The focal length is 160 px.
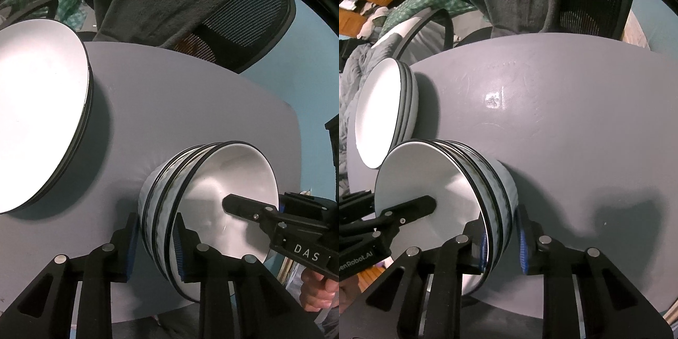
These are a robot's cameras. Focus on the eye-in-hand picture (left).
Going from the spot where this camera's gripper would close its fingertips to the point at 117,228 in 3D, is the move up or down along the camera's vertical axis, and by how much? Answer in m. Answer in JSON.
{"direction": "down", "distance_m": 0.021}

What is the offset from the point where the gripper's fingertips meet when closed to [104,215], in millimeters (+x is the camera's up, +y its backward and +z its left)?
(-6, -15, 51)

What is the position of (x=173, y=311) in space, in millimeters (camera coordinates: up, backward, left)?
(-239, -189, -15)

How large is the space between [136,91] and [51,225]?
16.6 cm

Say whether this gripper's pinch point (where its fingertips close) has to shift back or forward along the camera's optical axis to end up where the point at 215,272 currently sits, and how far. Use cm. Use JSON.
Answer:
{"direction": "back", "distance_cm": 7.3}

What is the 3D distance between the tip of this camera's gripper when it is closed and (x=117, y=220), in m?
0.046

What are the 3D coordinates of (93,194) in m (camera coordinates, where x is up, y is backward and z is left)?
(-0.023, -0.138, 0.072)

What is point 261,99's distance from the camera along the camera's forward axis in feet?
0.842

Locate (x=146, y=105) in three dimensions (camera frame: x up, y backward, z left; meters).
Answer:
(0.068, -0.159, 0.023)

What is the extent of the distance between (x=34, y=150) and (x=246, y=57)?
35.3cm

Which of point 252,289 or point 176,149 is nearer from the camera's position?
point 252,289

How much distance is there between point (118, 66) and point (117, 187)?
0.133 meters

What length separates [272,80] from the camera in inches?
14.72

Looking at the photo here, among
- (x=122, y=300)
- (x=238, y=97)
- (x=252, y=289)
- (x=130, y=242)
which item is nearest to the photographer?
(x=252, y=289)

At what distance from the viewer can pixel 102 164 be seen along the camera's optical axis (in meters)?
0.141

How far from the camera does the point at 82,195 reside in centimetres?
13.4

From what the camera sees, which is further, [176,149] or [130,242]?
[176,149]

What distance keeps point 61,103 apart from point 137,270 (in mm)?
193

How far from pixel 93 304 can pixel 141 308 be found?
0.202 meters

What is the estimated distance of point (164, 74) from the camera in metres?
0.167

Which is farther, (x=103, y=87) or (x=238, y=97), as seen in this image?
(x=238, y=97)

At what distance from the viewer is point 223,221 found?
6.18 inches

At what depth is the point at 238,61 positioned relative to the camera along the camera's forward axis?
0.240 m

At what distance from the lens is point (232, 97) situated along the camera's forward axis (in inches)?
8.59

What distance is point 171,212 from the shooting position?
0.261ft

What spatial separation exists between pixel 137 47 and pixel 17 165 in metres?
0.185

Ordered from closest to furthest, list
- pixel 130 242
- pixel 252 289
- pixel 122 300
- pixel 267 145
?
pixel 252 289 → pixel 130 242 → pixel 122 300 → pixel 267 145
